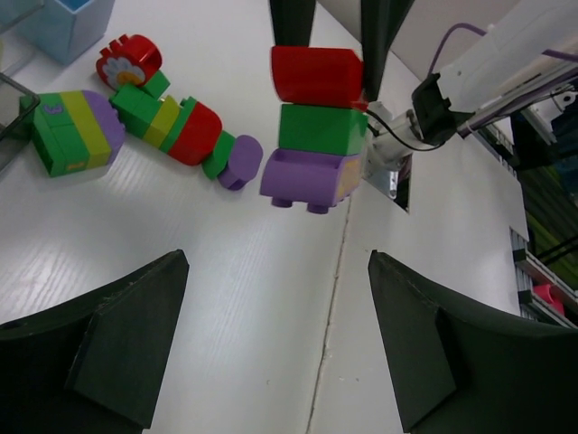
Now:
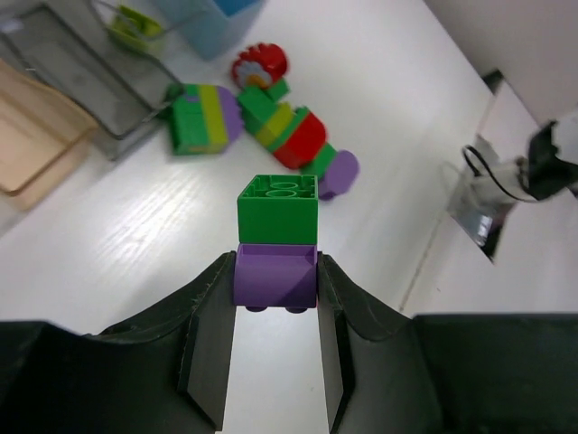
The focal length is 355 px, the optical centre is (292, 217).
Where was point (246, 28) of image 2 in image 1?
[101, 22]
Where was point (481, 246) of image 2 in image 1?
[394, 199]
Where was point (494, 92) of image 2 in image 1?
hidden
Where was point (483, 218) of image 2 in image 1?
[391, 173]
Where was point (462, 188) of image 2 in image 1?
[367, 150]
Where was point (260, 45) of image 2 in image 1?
[122, 38]
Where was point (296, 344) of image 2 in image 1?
[241, 342]
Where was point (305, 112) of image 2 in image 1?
[192, 103]
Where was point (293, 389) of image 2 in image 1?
[249, 388]
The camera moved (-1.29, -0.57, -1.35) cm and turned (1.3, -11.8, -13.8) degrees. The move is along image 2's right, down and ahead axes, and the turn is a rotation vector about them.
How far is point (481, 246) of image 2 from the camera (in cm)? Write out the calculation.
In image 1: (394, 199)
Lens distortion: small
Corrected for the turn = (394, 199) rotated by (-1.3, 11.8, 13.8) degrees = (479, 242)
Parallax in y = 242 - 246 = -4 px, too small to triangulate
Depth: about 57.8 cm
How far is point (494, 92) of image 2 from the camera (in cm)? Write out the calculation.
In image 1: hidden, so can't triangulate
Depth: about 72.4 cm
